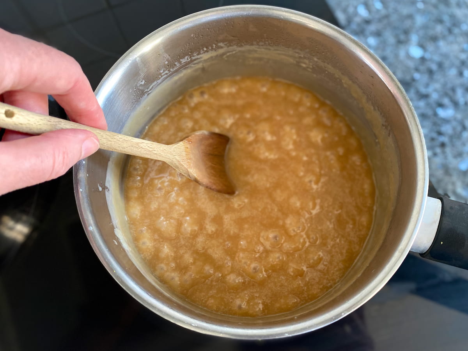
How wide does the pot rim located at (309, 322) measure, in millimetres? 165 millimetres
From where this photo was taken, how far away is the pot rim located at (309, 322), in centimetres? 23.5 centimetres
